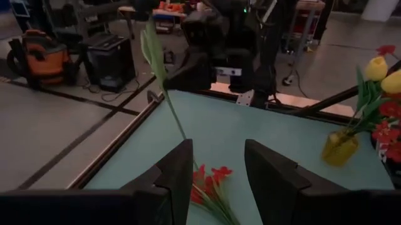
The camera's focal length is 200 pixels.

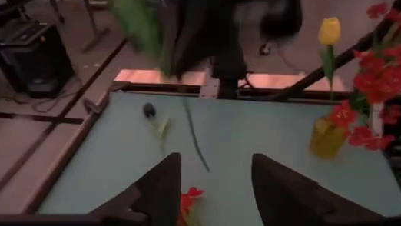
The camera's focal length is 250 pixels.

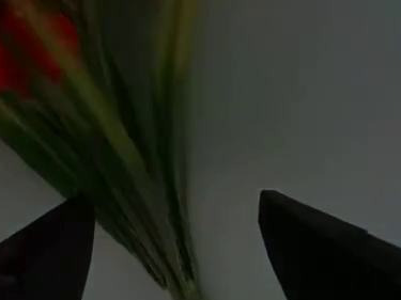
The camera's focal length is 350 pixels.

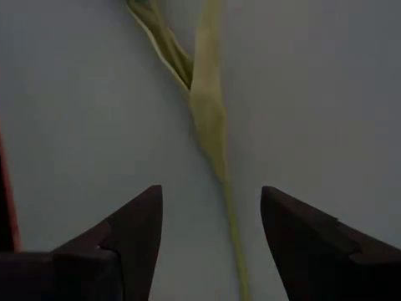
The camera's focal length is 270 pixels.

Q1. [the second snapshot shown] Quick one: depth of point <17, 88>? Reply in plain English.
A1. Point <17, 88> sits about 2463 mm away.

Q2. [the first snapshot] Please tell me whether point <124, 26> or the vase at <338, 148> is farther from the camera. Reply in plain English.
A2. Probably point <124, 26>.

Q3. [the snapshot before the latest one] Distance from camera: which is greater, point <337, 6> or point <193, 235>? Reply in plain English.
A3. The farther one is point <193, 235>.

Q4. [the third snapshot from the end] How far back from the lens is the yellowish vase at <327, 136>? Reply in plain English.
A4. The yellowish vase at <327, 136> sits about 556 mm away.

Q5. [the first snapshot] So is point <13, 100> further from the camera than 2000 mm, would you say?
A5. yes

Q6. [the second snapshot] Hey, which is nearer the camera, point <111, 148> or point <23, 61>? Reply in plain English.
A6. The nearer one is point <111, 148>.

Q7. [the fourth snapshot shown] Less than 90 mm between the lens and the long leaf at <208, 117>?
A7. no

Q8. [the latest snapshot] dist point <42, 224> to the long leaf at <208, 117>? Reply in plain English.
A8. Roughly 119 mm in a straight line.

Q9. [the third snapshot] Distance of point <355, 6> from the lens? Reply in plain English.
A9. Its depth is about 120 mm.

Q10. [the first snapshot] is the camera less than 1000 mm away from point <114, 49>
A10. no

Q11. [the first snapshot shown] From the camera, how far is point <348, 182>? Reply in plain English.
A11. The depth is 530 mm.

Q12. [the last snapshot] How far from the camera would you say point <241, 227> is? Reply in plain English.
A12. Roughly 165 mm.

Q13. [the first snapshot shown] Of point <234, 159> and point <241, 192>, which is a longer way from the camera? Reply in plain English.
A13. Farther: point <234, 159>

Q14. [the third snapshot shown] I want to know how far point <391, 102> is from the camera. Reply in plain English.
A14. About 139 mm from the camera.

